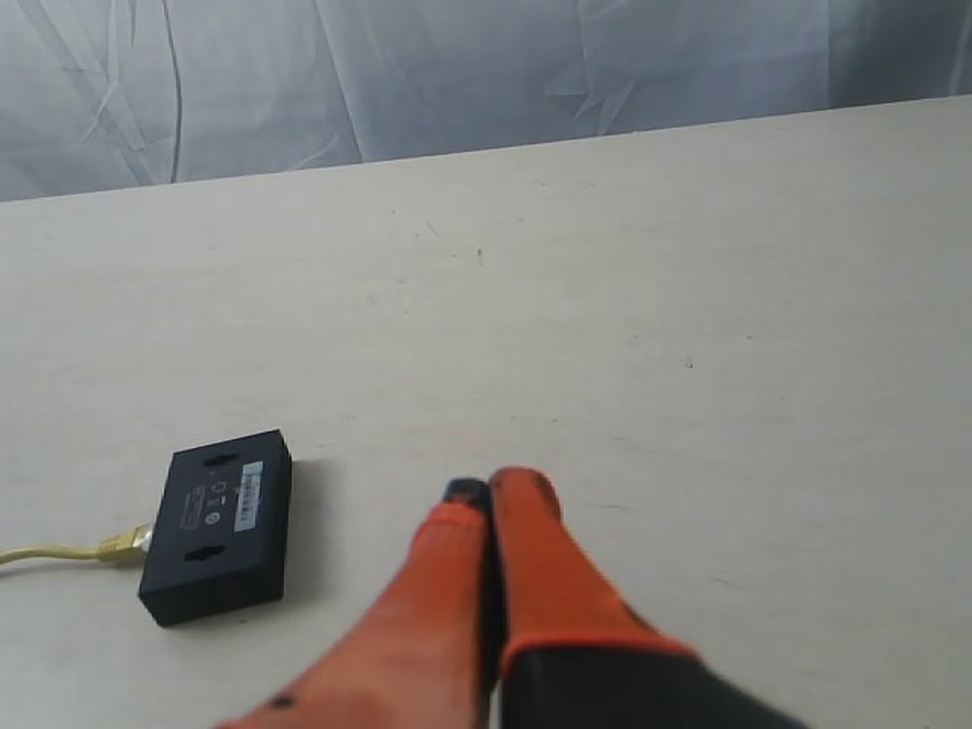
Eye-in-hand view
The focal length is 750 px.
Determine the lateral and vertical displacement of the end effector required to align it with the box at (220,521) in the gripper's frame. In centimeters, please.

The sideways and vertical offset from the gripper's axis to the box at (220,521) is 12 centimeters left and 12 centimeters down.

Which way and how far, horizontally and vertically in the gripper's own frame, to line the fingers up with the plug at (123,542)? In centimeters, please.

It's 17 centimeters left and 14 centimeters down in the gripper's frame.

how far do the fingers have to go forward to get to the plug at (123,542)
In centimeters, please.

It's 19 centimeters.

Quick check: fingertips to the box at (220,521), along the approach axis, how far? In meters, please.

Estimated 0.18 meters.

